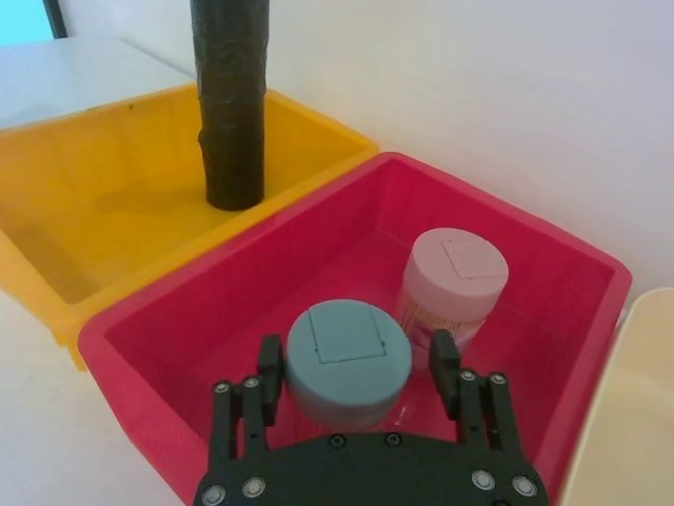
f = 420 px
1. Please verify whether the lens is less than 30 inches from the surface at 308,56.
Yes.
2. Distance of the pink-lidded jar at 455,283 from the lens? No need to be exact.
8 inches.
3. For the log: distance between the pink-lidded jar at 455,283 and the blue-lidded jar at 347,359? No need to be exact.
3 inches.
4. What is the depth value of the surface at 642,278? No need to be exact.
12 inches.
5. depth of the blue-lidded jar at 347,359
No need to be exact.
6 inches.
